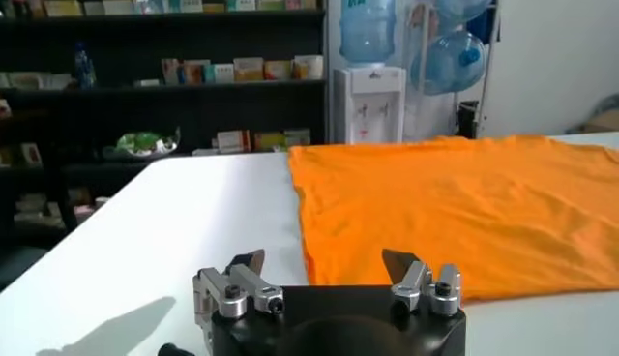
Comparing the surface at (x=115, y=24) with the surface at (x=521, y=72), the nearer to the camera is the surface at (x=115, y=24).
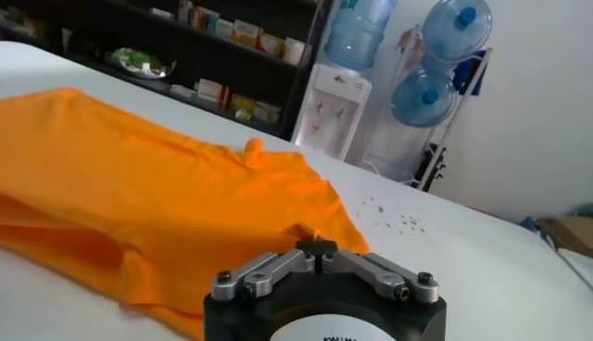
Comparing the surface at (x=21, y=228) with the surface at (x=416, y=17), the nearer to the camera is the surface at (x=21, y=228).
